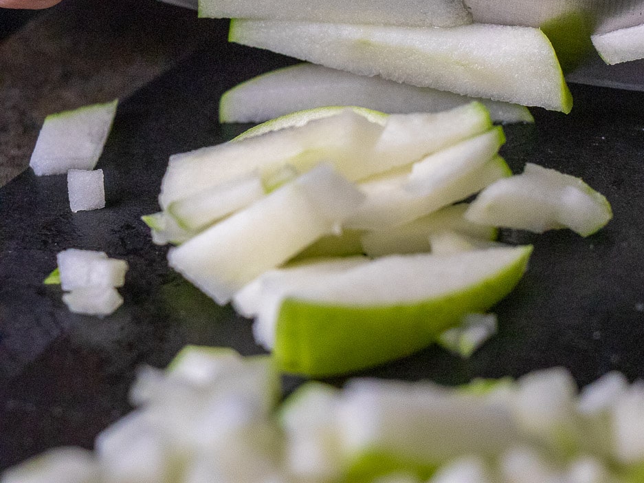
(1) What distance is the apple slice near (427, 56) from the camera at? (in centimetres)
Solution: Roughly 24.6 cm.
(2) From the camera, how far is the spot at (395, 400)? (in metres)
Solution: Roughly 0.161 m.
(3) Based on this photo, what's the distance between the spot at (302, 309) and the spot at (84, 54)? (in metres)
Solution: Roughly 0.120 m.
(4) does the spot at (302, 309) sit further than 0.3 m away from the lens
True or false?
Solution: False.
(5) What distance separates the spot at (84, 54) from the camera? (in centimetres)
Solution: Roughly 28.0 cm.
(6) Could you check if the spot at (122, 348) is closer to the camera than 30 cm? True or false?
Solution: True.
